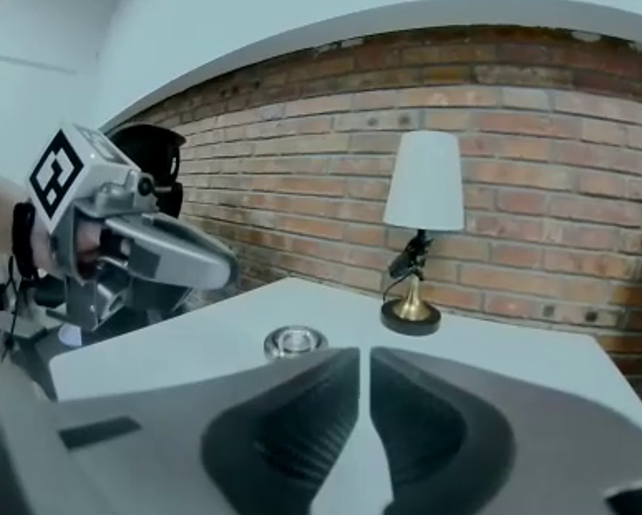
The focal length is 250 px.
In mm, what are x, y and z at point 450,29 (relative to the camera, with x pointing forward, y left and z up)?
(414, -304, 563)

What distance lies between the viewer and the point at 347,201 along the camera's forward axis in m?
0.653

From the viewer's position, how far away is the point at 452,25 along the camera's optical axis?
409mm

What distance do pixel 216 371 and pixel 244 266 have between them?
0.583 metres

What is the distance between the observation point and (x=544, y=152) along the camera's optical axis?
0.378 meters

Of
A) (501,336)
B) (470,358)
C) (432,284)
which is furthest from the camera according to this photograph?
(432,284)

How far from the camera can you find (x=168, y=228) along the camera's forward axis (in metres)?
0.218

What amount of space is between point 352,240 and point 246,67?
770 mm

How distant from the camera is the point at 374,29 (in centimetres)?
45.8

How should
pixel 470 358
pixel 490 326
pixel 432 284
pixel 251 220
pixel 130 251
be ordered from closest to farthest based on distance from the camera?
pixel 130 251, pixel 470 358, pixel 490 326, pixel 432 284, pixel 251 220

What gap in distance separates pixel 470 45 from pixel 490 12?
103 mm

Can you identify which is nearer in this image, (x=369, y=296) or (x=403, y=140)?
(x=403, y=140)

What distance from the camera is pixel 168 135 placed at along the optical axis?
64.2cm

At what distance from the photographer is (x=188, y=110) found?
1.016m

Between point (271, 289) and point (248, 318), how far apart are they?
0.163m

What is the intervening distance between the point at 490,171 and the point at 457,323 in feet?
1.141

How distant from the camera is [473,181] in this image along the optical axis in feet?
1.564

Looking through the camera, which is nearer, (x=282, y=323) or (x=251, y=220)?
(x=282, y=323)

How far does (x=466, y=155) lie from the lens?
1.551 feet

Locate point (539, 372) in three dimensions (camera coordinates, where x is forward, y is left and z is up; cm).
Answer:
(31.3, -35.6, -21.0)

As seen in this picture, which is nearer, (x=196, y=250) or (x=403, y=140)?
(x=196, y=250)

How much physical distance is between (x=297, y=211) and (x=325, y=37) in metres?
0.505

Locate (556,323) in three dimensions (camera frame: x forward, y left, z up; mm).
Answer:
(424, -529, -171)
